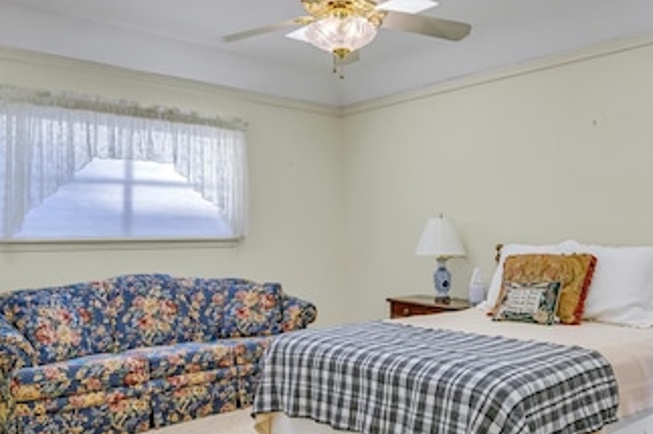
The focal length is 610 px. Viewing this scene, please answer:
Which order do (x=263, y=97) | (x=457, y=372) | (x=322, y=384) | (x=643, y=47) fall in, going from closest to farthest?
(x=457, y=372)
(x=322, y=384)
(x=643, y=47)
(x=263, y=97)

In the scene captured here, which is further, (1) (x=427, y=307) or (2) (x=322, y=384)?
(1) (x=427, y=307)

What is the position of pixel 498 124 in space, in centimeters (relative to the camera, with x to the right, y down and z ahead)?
(135, -72, 475)

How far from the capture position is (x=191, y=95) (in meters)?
5.24

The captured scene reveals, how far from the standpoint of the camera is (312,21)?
109 inches

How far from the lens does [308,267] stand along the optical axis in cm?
586

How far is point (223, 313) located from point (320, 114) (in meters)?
2.29

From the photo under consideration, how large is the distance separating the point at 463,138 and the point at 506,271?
1.49 m

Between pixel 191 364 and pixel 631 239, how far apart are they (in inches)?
118

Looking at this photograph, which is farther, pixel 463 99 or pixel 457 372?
pixel 463 99

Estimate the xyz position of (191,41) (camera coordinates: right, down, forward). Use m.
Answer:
(-1.07, -1.39, 5.09)

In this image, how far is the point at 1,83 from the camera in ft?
14.3

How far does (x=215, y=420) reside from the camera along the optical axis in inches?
157

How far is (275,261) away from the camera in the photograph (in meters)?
5.65

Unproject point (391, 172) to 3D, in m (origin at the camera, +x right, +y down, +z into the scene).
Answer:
(0.61, -0.40, 5.66)

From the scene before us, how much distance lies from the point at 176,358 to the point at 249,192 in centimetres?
194

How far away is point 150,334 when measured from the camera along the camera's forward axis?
174 inches

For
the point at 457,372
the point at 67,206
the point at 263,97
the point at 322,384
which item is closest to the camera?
the point at 457,372

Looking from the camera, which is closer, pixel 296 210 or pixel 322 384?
pixel 322 384

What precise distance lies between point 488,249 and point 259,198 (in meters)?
2.09

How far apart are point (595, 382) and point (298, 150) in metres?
3.94

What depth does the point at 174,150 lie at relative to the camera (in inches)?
200

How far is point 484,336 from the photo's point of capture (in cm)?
304
